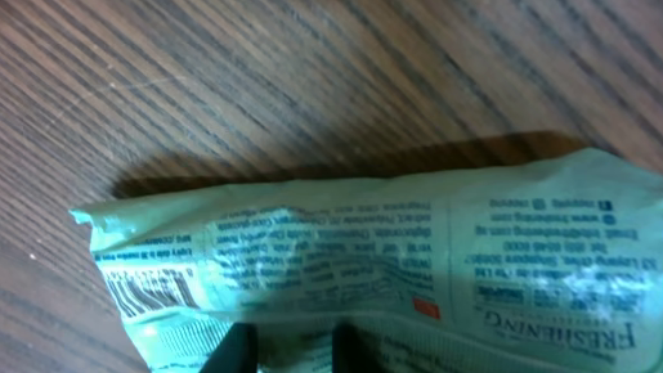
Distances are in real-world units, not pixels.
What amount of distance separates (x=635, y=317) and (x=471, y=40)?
0.179 feet

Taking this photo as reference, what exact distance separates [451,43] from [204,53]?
4.9 cm

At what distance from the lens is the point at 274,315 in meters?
0.084

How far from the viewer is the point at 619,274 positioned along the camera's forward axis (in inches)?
2.70

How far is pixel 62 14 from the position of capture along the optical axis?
8.6 cm

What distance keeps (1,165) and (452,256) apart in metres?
0.114

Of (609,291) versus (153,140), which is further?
(153,140)

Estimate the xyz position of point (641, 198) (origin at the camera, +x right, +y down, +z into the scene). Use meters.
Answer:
(0.051, 0.002, 0.072)

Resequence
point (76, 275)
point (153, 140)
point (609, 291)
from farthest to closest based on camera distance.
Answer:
point (76, 275), point (153, 140), point (609, 291)

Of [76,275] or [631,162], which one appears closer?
[631,162]

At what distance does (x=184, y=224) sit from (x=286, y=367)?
0.125 ft

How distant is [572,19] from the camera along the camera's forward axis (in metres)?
0.076

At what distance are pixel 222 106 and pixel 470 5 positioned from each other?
0.053 metres

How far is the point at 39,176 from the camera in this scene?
0.344 feet

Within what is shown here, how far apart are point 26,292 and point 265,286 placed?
94 mm

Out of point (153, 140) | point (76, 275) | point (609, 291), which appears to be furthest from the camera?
point (76, 275)

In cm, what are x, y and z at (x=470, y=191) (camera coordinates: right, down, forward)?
(2.5, 0.1, 7.6)

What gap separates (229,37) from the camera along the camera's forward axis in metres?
0.084

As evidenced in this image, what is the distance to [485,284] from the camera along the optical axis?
72 mm

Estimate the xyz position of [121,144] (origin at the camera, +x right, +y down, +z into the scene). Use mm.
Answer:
(-50, -10, 98)

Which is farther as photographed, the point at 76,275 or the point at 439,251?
the point at 76,275

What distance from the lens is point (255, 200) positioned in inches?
3.38

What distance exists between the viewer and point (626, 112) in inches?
3.21
